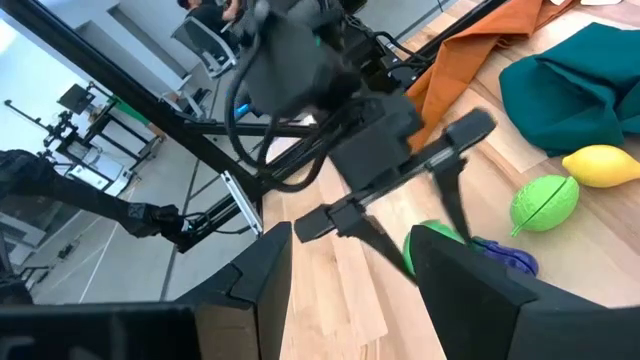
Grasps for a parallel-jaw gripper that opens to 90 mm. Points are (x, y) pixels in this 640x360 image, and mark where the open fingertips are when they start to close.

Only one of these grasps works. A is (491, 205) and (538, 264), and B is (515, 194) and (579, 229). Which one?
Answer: B

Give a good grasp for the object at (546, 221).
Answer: [[519, 185], [581, 237]]

